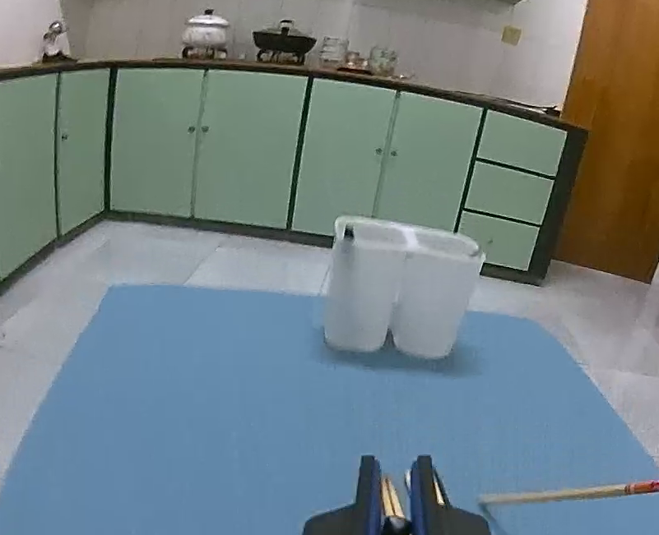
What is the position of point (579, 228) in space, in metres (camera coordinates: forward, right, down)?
(2.683, 1.436, -0.265)

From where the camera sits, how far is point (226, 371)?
464 millimetres

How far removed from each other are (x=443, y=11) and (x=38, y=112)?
6.415ft

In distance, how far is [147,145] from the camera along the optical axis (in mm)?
2240

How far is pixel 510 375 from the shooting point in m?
0.519

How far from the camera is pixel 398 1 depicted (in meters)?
2.371

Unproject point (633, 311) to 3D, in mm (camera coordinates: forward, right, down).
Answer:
(2201, 1513, 175)

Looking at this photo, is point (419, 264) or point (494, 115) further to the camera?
point (494, 115)

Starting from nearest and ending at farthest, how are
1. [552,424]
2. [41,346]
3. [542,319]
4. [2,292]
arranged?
1. [552,424]
2. [41,346]
3. [2,292]
4. [542,319]

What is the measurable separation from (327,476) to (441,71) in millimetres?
2503

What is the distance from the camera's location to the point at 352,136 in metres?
2.129

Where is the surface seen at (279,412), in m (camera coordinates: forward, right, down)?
(0.419, -0.044, 0.123)

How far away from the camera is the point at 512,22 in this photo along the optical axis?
7.644 feet

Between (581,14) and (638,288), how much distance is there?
5.347 feet

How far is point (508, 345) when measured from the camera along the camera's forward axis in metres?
0.587

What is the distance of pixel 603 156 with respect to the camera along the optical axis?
98.98 inches

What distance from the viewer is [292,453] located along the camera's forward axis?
0.373 meters

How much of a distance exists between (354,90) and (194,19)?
913 mm

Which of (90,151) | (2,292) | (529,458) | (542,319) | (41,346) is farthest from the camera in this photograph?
(90,151)

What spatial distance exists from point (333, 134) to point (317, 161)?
0.141 meters

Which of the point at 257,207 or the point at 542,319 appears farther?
the point at 257,207

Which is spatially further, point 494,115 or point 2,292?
point 494,115

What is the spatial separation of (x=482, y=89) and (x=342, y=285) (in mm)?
2342
